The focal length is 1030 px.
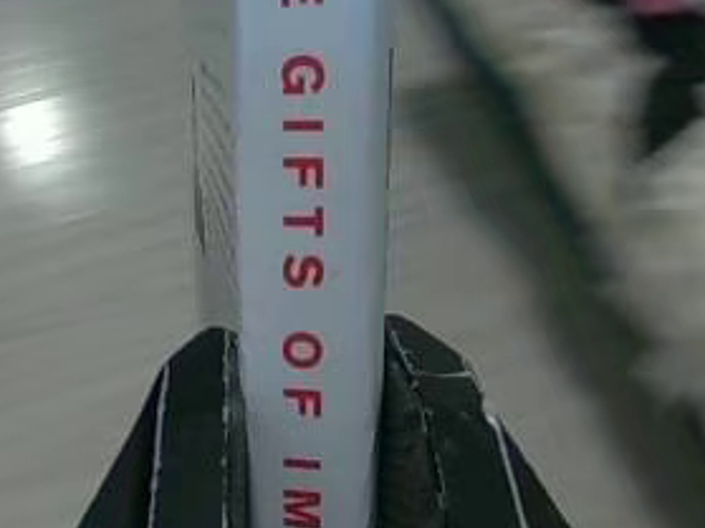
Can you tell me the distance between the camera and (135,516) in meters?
0.077

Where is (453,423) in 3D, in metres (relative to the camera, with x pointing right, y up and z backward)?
(0.008, -0.013, -0.084)

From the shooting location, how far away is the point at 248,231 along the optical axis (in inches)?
3.21

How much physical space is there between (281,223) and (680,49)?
596mm

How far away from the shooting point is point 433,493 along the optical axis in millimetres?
79

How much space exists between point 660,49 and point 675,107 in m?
0.037

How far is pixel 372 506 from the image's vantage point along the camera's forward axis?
0.295ft

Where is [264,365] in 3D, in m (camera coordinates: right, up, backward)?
(-0.007, -0.008, -0.085)

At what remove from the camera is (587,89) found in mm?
702

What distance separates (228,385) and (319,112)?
0.026 metres

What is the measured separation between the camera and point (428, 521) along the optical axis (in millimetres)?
79

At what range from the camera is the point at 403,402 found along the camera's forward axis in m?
0.088

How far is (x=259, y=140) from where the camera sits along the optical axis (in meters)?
0.079

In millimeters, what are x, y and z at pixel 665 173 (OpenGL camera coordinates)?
(185, 55, -646)

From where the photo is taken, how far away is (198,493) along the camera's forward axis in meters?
0.076
